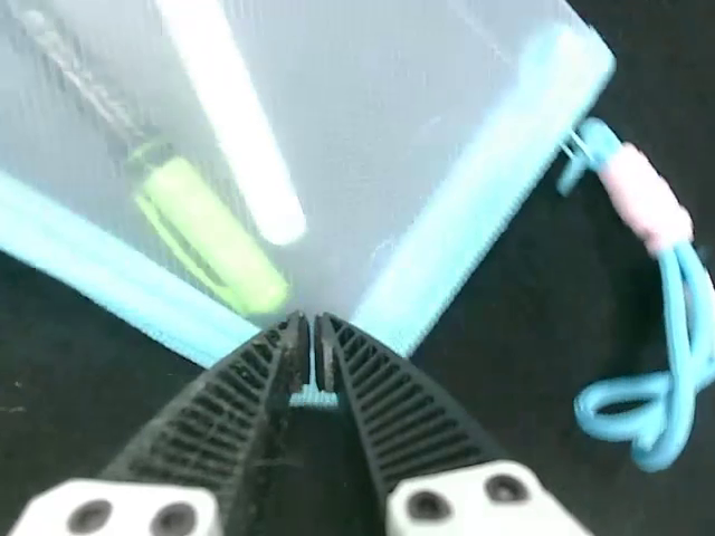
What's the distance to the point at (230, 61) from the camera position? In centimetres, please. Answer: 14.1 cm.
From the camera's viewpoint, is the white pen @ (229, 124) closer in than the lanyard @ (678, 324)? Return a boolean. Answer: True
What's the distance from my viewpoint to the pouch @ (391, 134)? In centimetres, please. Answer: 15.8 cm.
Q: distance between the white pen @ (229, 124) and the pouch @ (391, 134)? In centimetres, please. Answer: 4.9 cm.
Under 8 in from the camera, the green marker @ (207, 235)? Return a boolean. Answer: True
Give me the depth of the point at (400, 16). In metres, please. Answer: 0.158 m.
